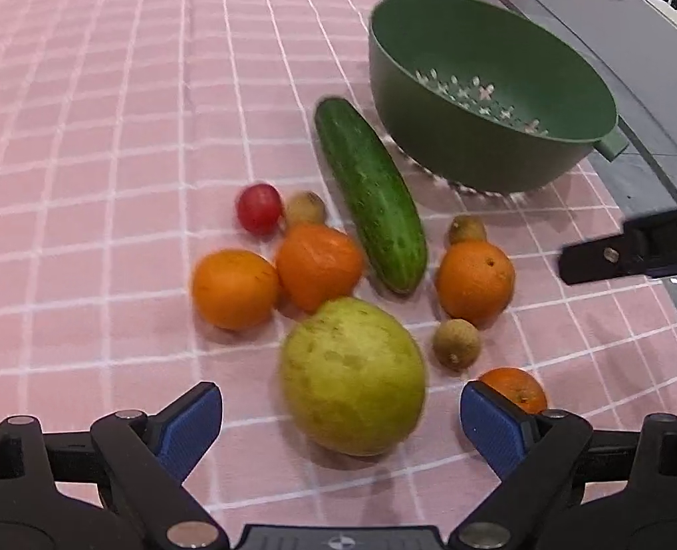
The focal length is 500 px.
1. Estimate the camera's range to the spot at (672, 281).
about 36.8 in
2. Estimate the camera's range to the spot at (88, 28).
about 15.8 in
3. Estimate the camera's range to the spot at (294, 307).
about 10.6 in
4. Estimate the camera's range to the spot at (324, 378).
about 7.6 in
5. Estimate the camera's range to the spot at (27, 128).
about 12.4 in
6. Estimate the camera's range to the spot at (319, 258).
about 9.7 in
